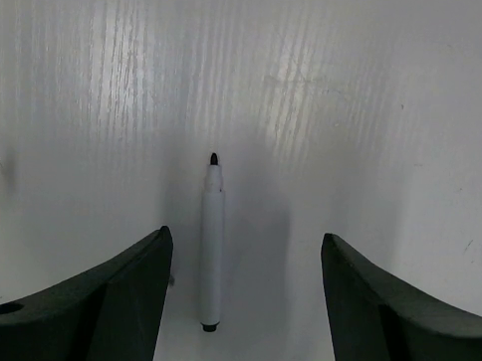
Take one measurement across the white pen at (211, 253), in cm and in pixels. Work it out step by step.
Physical size ≈ 8.9 cm
Edges: (209, 331), (215, 153)
Apparent size = √((215 - 209)² + (331 - 153)²) = 178 px
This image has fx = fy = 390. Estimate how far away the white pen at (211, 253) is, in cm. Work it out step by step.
Distance from the camera = focal length × physical size / apparent size = 390 × 8.9 / 178 = 19.5 cm
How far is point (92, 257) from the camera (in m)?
0.184
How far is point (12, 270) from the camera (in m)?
0.180
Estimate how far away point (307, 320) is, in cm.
20.7
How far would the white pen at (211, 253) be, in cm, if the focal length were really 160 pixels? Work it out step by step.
Distance from the camera = focal length × physical size / apparent size = 160 × 8.9 / 178 = 8.0 cm
